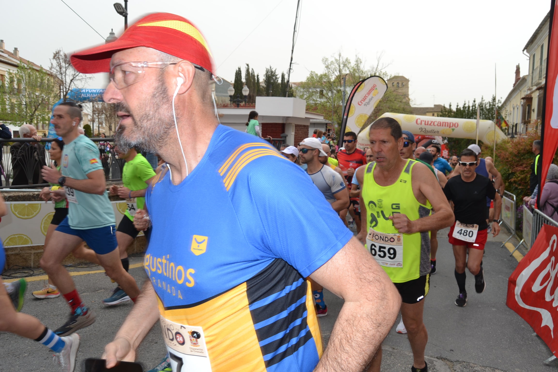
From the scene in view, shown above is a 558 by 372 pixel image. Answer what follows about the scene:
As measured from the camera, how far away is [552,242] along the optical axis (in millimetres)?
4621

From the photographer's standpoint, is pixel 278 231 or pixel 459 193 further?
pixel 459 193

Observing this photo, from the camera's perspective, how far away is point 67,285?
429 centimetres

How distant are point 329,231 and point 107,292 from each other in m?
5.21

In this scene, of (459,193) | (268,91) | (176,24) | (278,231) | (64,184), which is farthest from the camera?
(268,91)

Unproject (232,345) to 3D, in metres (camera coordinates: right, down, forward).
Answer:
(-0.13, 0.46, 1.24)

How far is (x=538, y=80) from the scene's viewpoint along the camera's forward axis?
40312mm

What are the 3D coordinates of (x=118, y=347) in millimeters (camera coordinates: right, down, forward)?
(-588, 592, 1573)

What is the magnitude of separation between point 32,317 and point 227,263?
9.52 feet

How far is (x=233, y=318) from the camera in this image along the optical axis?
121 cm

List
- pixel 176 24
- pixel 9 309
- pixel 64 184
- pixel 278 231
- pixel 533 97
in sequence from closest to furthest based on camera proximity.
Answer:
pixel 278 231 < pixel 176 24 < pixel 9 309 < pixel 64 184 < pixel 533 97

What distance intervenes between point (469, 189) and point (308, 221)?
5.71 m

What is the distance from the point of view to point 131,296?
4527mm

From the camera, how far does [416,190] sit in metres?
3.65

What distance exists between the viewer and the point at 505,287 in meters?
6.18

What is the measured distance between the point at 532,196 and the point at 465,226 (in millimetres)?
2519

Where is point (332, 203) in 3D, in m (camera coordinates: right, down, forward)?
(0.77, 0.25, 6.16)

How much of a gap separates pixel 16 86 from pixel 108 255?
5286cm

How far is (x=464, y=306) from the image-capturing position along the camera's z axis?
5.45 m

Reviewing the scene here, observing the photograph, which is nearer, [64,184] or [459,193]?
[64,184]

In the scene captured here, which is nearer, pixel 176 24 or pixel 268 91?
pixel 176 24

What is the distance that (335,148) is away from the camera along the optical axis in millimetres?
19844

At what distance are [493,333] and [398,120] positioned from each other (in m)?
17.0
